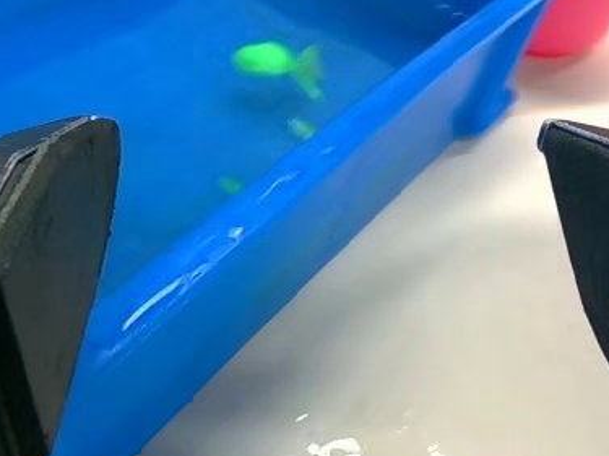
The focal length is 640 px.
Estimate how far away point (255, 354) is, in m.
0.200
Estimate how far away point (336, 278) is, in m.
0.224
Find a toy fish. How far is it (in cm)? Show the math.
Pixel: (270, 59)
Edge pixels: (233, 65), (322, 73)
Size in pixels = √((322 − 233)² + (73 − 65)²) = 89 px
True size ≈ 3.9 cm
Depth = focal length × true size ÷ size in pixels = 640 × 3.9 ÷ 89 = 28.0 cm
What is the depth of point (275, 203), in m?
0.141
